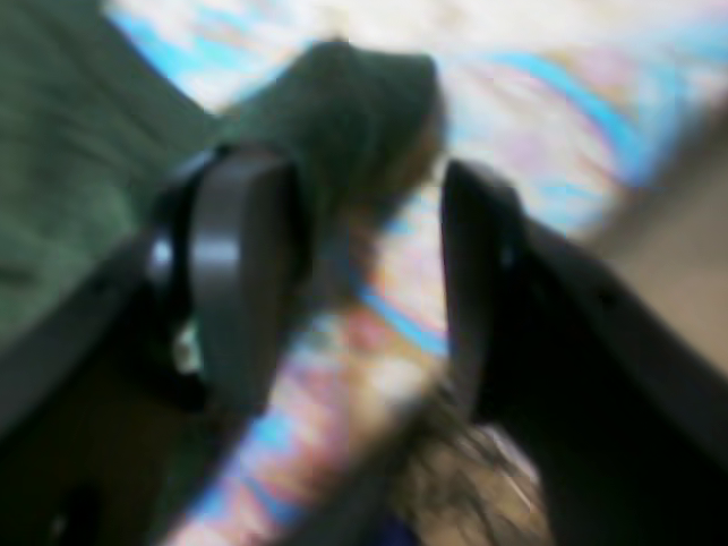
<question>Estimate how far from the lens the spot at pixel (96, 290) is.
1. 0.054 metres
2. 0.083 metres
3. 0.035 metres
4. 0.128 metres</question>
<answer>2.</answer>
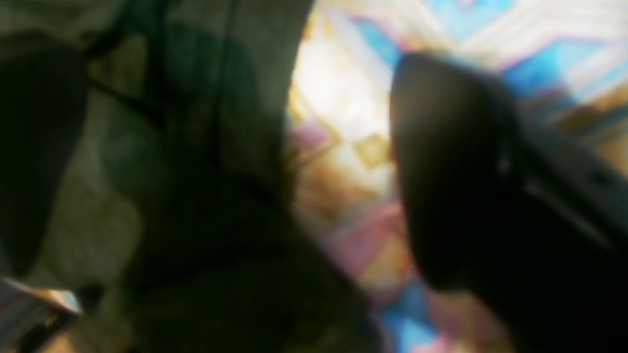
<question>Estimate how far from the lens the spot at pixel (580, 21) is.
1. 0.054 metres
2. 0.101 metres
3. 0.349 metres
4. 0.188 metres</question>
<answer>2.</answer>
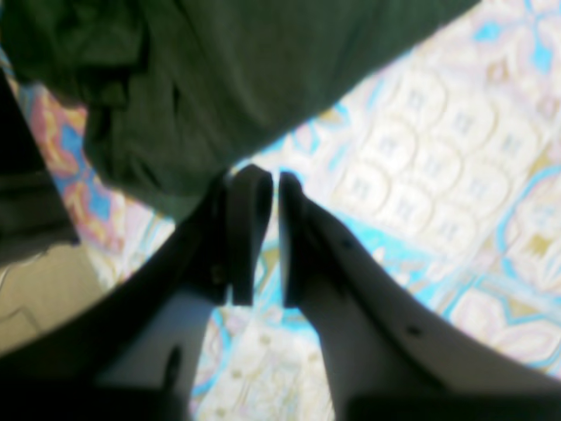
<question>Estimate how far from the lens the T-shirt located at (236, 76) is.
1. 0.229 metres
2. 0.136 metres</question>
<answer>2.</answer>
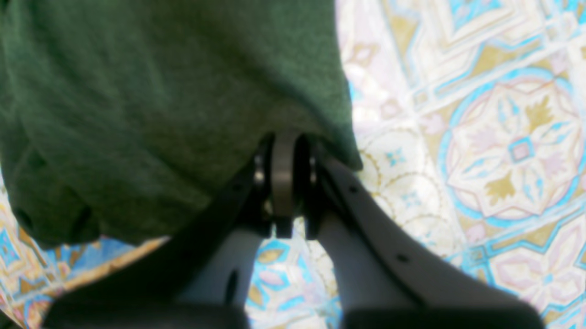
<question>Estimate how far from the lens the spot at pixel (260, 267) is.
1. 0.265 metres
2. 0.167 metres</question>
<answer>2.</answer>
